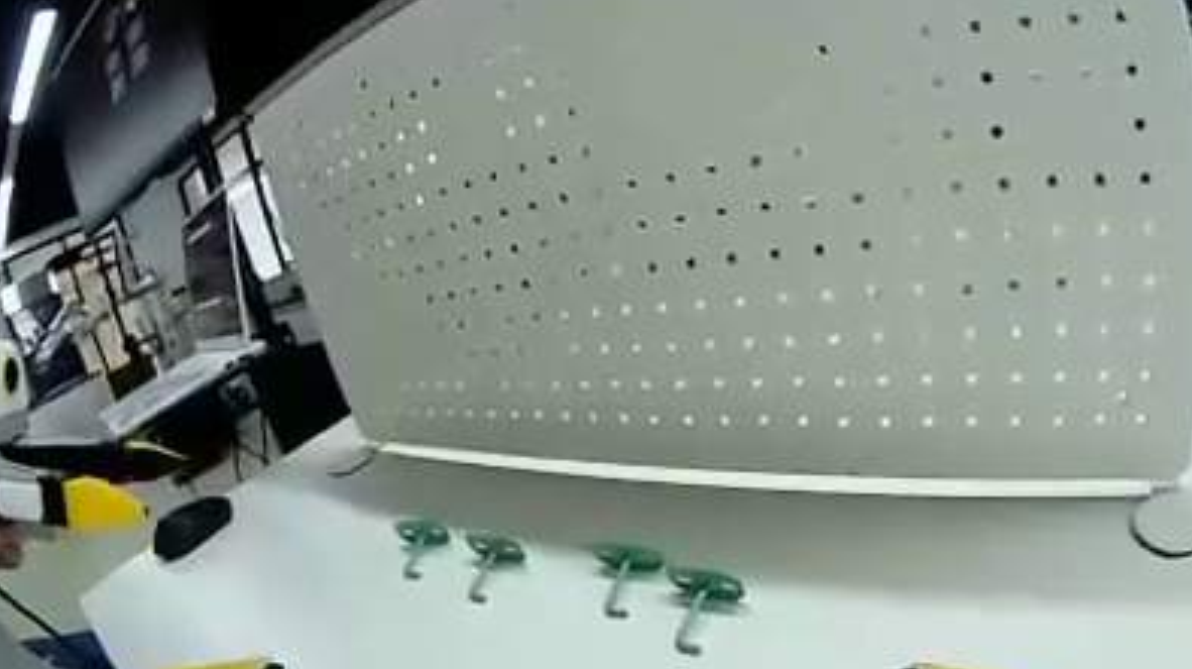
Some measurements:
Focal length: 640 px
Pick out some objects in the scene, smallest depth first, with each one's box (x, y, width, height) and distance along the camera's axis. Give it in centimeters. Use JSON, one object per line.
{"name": "green hook", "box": [672, 566, 72, 91], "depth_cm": 31.7}
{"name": "green hook", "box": [593, 542, 73, 76], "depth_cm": 36.2}
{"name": "green hook", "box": [466, 533, 60, 69], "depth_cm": 40.4}
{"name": "green hook", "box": [396, 518, 55, 63], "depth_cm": 44.9}
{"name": "black computer mouse", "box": [151, 496, 82, 67], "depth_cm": 54.2}
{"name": "black monitor", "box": [182, 191, 69, 157], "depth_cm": 89.6}

